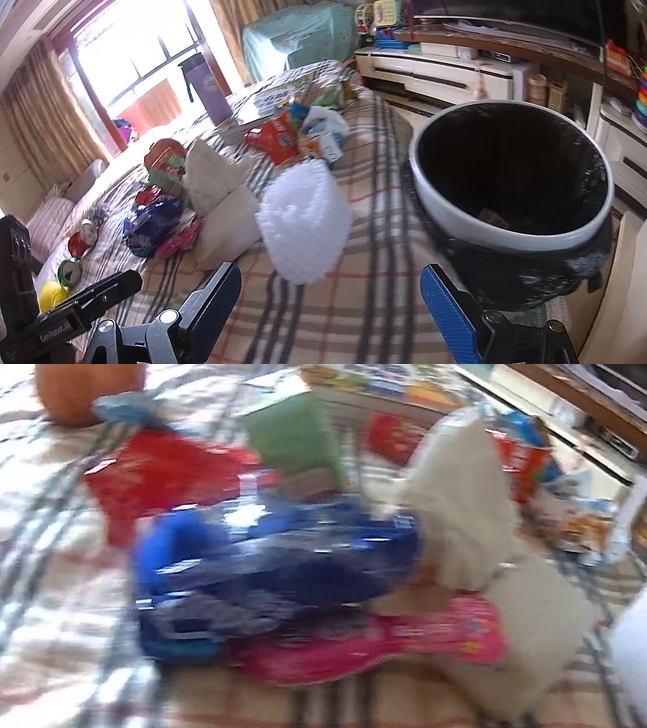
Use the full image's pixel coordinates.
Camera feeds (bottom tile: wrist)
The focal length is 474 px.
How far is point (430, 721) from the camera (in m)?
0.184
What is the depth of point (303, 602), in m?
0.158
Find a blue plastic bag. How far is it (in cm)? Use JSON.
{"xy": [274, 568], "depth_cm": 14.5}
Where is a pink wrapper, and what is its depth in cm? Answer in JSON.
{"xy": [366, 636], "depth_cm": 17.3}
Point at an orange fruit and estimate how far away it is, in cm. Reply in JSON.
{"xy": [86, 366], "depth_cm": 24.0}
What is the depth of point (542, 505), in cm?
30.2
